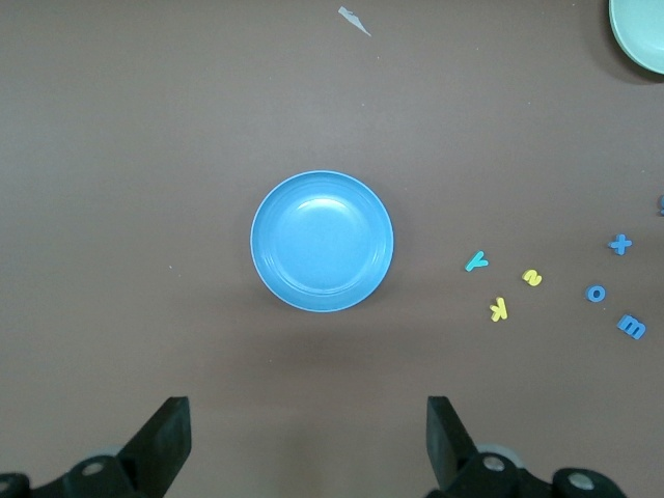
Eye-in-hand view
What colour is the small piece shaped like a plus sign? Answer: Blue
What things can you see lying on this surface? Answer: Two round dishes, small colourful letter-like pieces and a pale scrap
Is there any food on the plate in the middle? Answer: No
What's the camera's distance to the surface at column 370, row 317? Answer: around 59.7 cm
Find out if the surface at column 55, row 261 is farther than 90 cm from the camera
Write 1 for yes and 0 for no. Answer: 0
